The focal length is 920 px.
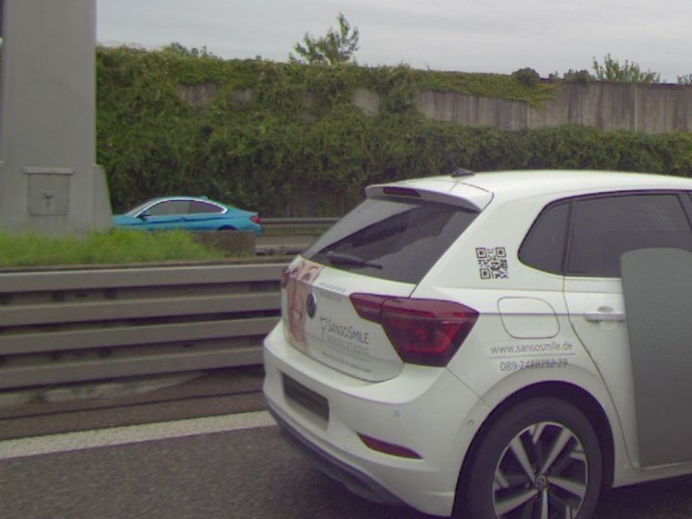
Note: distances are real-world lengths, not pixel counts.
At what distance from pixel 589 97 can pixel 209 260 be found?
37.8 meters

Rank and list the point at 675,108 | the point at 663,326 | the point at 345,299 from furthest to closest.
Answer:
the point at 675,108 > the point at 663,326 > the point at 345,299

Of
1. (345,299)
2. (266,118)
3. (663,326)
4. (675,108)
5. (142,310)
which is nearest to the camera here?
(142,310)

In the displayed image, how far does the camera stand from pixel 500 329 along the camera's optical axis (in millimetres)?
3417

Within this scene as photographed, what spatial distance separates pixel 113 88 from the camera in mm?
35030

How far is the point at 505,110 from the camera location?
38.0 meters

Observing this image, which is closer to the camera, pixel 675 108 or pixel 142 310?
pixel 142 310

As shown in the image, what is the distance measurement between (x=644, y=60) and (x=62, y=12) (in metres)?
45.2

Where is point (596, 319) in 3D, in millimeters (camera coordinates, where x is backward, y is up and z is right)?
(-3596, -231, 992)

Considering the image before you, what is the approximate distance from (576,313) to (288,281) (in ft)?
3.78

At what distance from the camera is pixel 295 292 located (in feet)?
10.3

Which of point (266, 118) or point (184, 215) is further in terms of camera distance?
point (266, 118)

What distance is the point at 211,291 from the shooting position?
9.80 feet

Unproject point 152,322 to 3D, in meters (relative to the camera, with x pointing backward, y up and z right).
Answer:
(-2.94, -0.18, -0.57)

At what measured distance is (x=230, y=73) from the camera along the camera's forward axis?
118 ft

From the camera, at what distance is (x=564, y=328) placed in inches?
138

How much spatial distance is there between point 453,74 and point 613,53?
48.6 ft

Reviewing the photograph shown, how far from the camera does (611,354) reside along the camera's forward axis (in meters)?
3.58

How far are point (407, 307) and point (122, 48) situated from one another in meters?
33.8

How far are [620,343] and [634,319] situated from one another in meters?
0.14

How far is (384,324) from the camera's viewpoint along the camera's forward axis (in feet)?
10.6

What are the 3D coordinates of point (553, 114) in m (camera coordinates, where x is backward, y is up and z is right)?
(-38.30, 5.89, 8.84)

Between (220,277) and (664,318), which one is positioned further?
(664,318)
